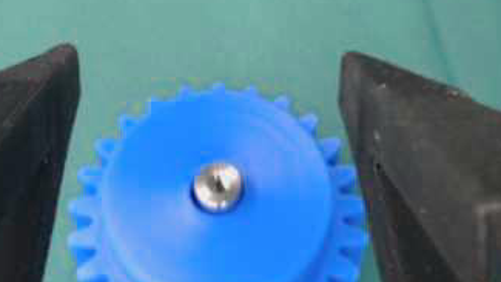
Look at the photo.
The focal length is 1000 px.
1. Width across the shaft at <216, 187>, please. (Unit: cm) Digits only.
1.3
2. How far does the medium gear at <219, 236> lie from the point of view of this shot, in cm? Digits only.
24.6
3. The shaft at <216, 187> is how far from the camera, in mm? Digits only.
251
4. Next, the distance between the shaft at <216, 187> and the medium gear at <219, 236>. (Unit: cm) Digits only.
1.2
